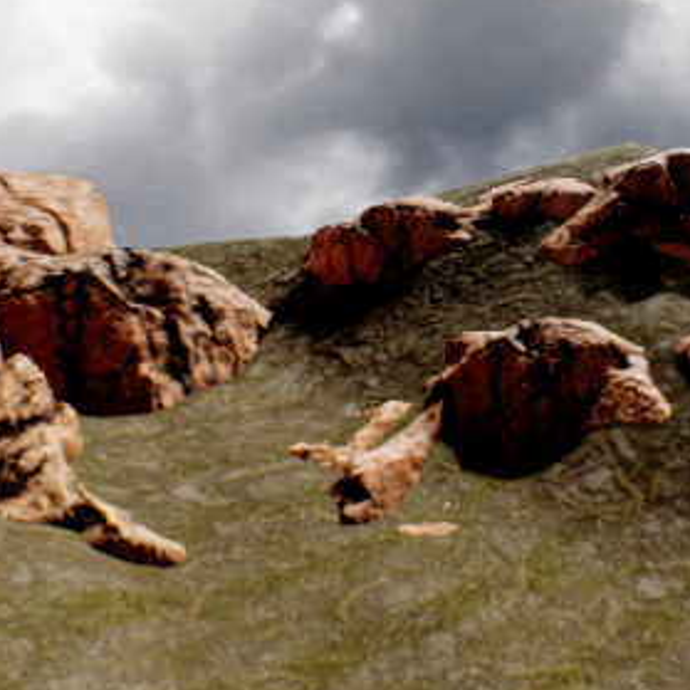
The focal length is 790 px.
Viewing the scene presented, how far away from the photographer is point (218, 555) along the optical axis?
20.9 metres

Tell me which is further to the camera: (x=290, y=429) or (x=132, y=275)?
(x=132, y=275)

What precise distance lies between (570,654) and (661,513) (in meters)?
5.00

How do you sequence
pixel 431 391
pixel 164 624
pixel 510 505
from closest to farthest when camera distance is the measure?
pixel 164 624 → pixel 510 505 → pixel 431 391

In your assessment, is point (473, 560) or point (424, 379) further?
point (424, 379)

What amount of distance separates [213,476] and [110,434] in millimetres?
4778

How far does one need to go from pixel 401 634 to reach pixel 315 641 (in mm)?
1714

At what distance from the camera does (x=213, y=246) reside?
2044 inches

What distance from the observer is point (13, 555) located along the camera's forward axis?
19289mm

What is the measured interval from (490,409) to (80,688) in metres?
12.6

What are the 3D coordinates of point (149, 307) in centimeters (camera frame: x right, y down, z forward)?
(-690, -165, 3146)

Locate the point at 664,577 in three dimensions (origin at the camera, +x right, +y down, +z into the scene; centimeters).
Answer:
(714, 509, 1785)

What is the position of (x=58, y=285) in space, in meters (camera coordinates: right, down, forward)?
(-9.89, -2.44, 30.92)

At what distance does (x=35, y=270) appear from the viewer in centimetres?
3131

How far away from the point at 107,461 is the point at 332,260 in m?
15.4

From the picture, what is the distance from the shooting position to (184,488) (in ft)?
79.2

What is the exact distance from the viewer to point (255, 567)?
20.3m

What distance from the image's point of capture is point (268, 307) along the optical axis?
38.3m

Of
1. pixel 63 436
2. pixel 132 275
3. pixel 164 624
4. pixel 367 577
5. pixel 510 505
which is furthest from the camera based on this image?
pixel 132 275

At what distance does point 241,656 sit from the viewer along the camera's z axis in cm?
1750

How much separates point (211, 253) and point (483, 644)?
3670 cm

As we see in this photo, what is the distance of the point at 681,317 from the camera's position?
25.2 m

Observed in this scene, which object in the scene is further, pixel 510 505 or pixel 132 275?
pixel 132 275
